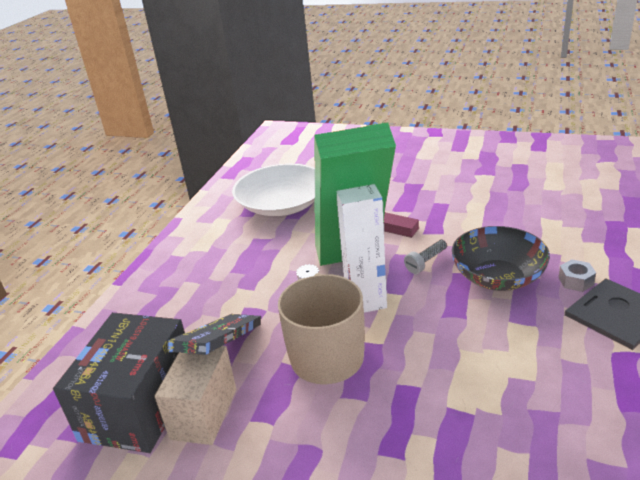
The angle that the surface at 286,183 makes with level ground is 34°.
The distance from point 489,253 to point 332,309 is 10 inches.
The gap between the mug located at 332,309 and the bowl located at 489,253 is 6 inches.
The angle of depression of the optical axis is 33°.
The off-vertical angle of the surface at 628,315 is 88°.
